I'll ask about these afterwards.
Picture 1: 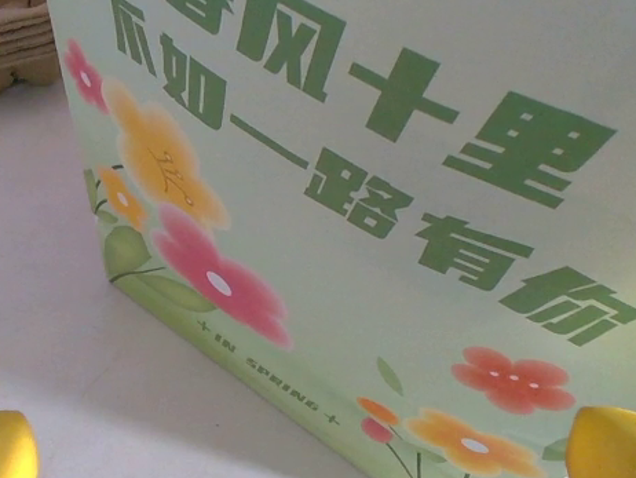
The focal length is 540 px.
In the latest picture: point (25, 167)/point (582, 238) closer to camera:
point (582, 238)
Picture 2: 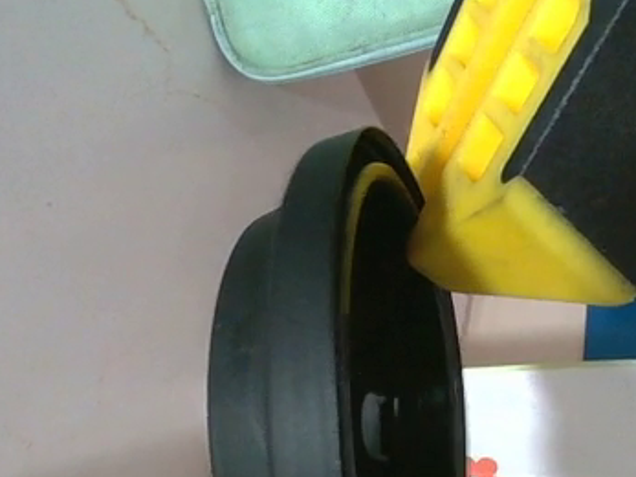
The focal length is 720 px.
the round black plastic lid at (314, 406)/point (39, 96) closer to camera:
round black plastic lid at (314, 406)
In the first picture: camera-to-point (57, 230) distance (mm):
302
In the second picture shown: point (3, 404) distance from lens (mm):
304
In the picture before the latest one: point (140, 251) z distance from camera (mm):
227
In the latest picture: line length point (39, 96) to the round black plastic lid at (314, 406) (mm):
306
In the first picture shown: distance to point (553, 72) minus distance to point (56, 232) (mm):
-219
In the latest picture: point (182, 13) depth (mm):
447
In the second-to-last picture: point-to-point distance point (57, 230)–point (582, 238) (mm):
284
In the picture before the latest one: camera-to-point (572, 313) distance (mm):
112
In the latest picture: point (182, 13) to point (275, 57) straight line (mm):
61
